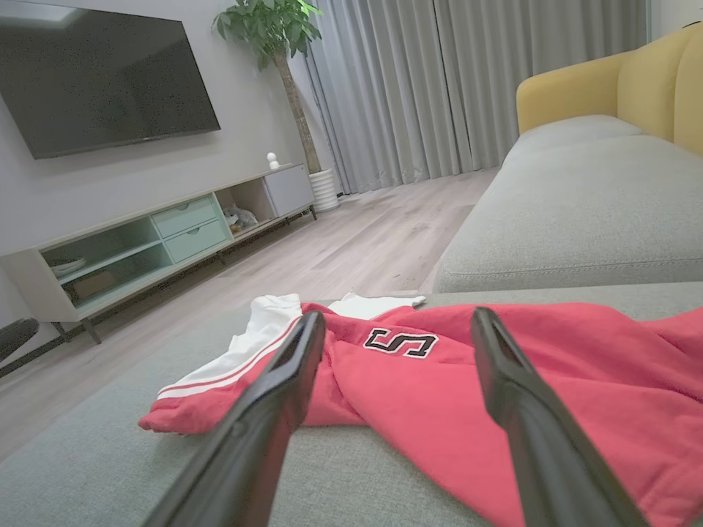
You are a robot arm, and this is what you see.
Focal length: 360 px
### Checking: how far is the spot at <335, 102> from my camera right now?
Roughly 3.94 metres

### Checking: how far is the spot at <84, 90> from my camera right now?
Roughly 2.10 metres

### Checking: how far is the spot at <209, 175> from my camera right now?
Roughly 2.83 metres

### Checking: how far is the spot at <266, 66> from my camera right now?
Roughly 3.40 metres

### Checking: how far is the spot at <469, 445> from my camera right now?
Roughly 0.19 metres

### Checking: how far is the spot at <239, 373> from my camera right now?
Roughly 0.34 metres

### Find the depth of the spot at <384, 279>.
Roughly 1.54 metres

